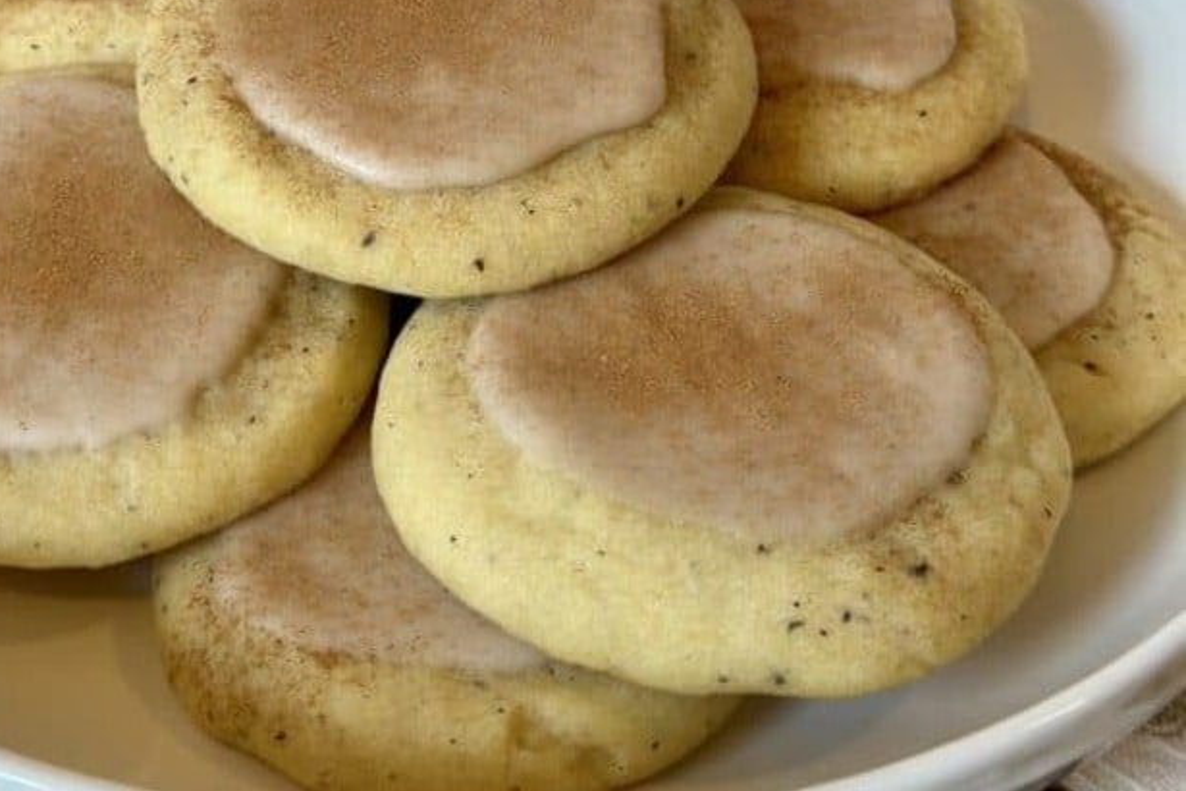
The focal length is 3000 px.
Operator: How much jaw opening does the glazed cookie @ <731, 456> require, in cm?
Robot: Around 8.6 centimetres across.
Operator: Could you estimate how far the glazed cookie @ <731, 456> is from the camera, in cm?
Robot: About 37.0 centimetres.
